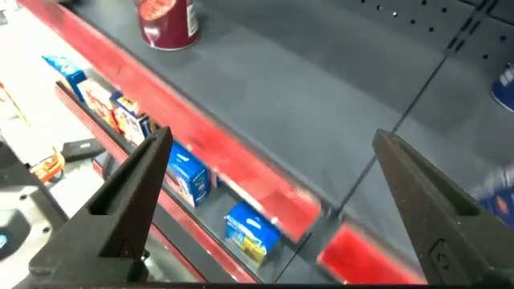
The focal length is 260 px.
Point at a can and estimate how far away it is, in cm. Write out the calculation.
Location: (169, 20)
Endpoints: (139, 25), (198, 25)
Size in the image = 198 − 139 = 59 px
True size ≈ 6.1 cm
Depth = focal length × true size / size in the image = 260 × 6.1 / 59 = 26.9 cm
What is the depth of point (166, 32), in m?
0.272
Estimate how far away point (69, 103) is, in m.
0.779
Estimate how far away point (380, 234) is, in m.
0.190
